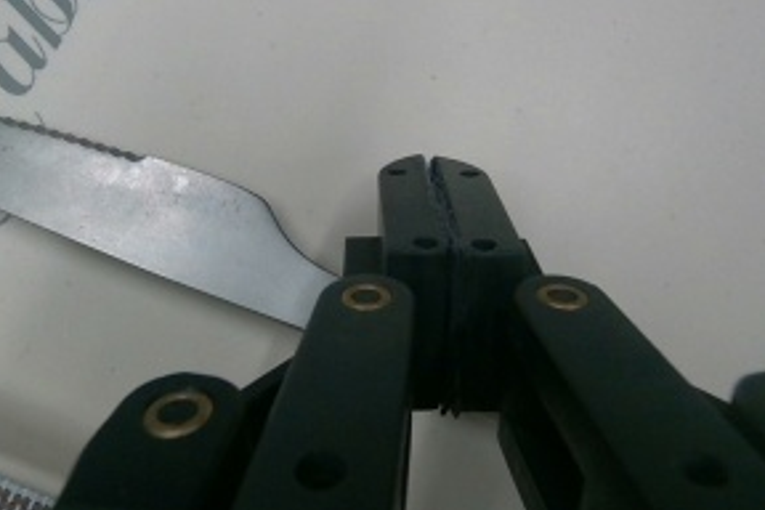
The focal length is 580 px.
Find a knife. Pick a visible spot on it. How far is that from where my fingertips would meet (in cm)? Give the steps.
Where the fingertips would meet: at (439, 241), depth ≈ 11.2 cm
Knife: at (171, 219), depth ≈ 11.0 cm
Forward = object depth - fingertip depth = 11.0 - 11.2 = -0.2 cm
Right of the fingertips ≈ -5.1 cm
Down from the fingertips ≈ -0.4 cm
Straight-line distance = √(forward² + right² + down²) = √((-0.2)² + (-5.1)² + (-0.4)²) = 5.1 cm
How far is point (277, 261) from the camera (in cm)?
10.9
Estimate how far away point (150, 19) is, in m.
0.121
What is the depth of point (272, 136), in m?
0.116
